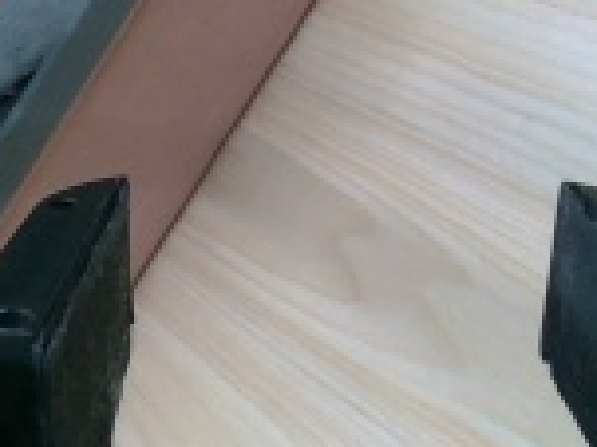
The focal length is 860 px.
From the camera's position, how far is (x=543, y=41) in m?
0.27

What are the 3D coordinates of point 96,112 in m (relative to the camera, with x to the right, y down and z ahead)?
(-0.066, -0.036, 0.278)

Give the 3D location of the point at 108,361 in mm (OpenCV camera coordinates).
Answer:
(-20, 14, 89)

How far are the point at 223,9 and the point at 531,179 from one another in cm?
12.1

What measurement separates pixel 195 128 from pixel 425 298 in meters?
0.11

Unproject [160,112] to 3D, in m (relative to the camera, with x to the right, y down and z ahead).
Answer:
(-0.049, -0.039, 0.298)

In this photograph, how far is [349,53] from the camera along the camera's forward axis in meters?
0.31

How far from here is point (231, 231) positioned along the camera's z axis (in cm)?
31.5

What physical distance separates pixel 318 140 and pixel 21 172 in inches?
4.06

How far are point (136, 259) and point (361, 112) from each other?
0.331ft

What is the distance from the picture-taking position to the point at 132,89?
0.28 meters

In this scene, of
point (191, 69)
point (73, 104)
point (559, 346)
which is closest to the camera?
point (559, 346)

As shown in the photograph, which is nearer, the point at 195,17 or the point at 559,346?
the point at 559,346

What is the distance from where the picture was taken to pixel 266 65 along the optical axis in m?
0.33

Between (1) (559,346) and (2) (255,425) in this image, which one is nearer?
(1) (559,346)

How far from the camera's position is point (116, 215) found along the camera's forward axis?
9.3 cm

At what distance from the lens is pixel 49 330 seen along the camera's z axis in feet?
0.23

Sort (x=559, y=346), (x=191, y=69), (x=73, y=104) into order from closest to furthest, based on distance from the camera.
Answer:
(x=559, y=346) < (x=73, y=104) < (x=191, y=69)

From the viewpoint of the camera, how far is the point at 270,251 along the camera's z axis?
0.989 feet

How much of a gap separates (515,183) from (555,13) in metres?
0.06

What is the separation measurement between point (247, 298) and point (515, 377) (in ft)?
0.33

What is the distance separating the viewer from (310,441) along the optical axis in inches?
10.48
